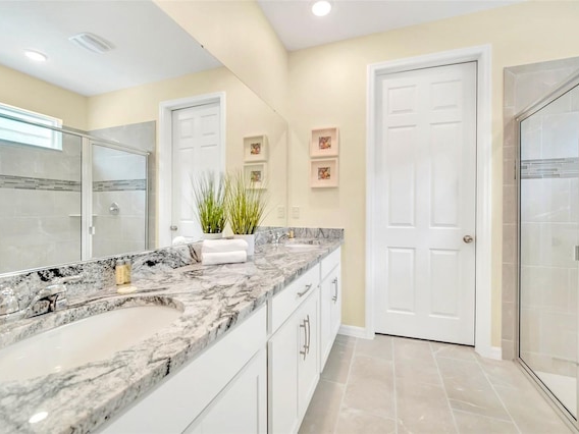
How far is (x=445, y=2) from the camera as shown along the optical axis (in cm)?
200

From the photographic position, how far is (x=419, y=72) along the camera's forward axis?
228cm

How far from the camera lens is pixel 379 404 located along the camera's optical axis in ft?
5.06

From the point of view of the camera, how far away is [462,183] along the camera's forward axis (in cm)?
218

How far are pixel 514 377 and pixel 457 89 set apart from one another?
6.95 feet

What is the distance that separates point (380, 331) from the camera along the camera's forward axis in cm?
240

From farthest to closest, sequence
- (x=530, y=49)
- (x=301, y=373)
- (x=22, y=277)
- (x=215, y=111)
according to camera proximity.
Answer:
(x=530, y=49) > (x=215, y=111) > (x=301, y=373) > (x=22, y=277)

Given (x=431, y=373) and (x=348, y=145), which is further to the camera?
(x=348, y=145)

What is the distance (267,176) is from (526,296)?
207 cm

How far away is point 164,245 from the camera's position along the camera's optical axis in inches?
50.1

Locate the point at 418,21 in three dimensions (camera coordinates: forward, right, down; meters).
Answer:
(2.18, 1.03, -1.55)

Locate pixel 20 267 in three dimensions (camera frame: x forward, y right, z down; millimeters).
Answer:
(759, -739, 139)

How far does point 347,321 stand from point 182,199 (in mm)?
1786

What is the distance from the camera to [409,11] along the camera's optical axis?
208 centimetres

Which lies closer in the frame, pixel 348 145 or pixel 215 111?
pixel 215 111

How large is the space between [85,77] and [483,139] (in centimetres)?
242

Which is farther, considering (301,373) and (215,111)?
(215,111)

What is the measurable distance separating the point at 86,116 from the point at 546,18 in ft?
9.44

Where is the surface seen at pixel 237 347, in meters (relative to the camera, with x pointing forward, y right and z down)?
(0.74, -0.14, 0.35)

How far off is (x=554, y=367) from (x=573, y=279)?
54cm

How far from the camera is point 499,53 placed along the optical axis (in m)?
2.01

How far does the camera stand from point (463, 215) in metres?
2.18

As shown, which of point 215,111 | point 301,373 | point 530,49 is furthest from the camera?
point 530,49
